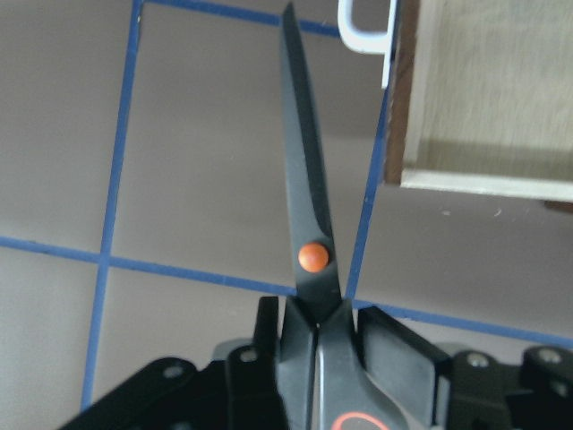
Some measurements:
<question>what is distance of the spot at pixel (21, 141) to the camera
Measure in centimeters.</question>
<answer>Roughly 38.5 cm</answer>
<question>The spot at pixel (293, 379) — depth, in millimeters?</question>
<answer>Roughly 134 mm</answer>
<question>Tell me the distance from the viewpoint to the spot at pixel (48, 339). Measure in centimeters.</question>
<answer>Roughly 39.4 cm</answer>
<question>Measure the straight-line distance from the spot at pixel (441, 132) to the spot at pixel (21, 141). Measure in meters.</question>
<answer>Roughly 0.368 m</answer>
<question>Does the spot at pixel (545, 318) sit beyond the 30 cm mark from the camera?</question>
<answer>Yes</answer>
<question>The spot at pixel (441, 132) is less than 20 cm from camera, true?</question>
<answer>No</answer>
